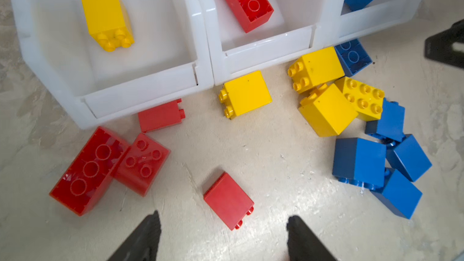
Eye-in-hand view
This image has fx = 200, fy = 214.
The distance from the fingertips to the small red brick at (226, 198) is 97mm.
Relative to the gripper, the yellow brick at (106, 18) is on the left.
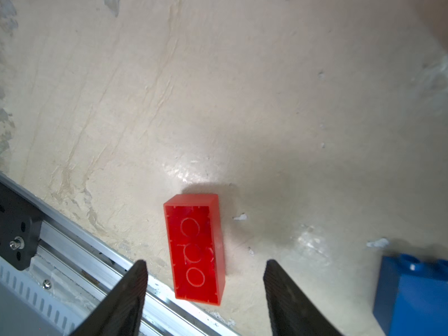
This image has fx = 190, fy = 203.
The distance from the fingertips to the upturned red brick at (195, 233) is 28mm.
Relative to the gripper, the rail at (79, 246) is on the left.
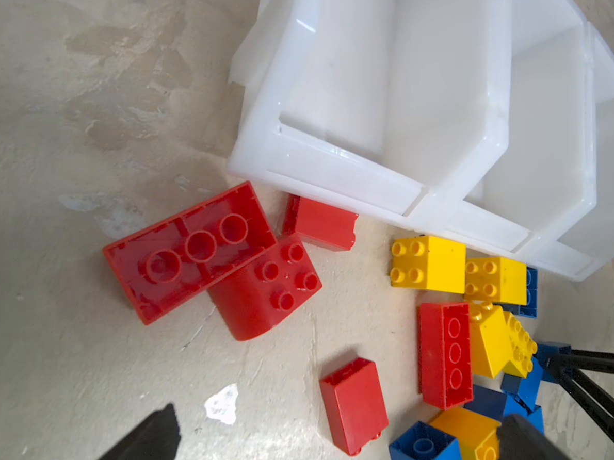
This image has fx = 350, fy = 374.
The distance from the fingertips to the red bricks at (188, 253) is 90mm.
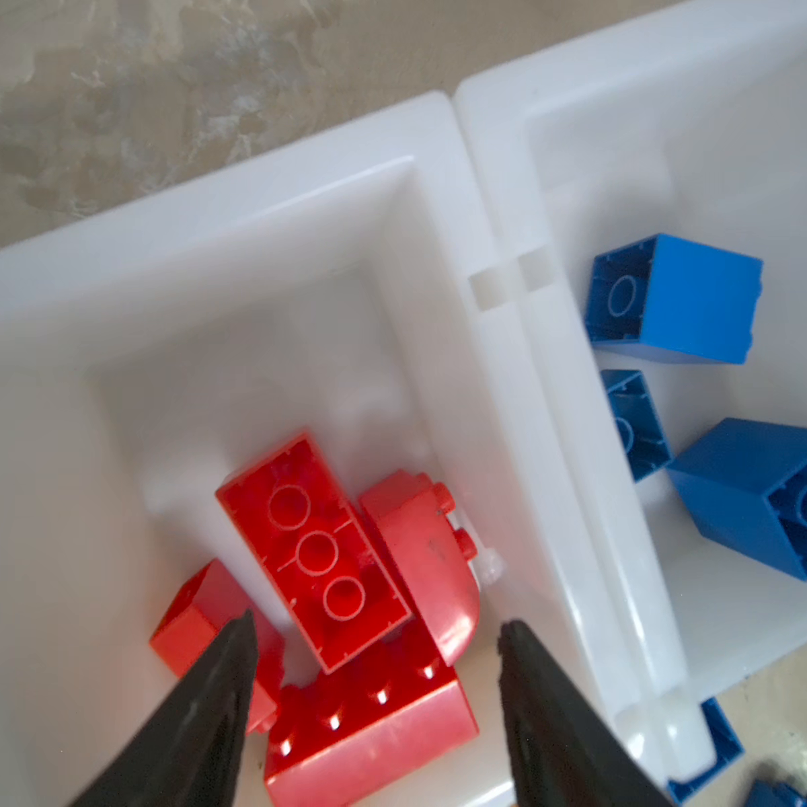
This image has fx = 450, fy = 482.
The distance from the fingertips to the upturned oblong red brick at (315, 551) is 47mm.
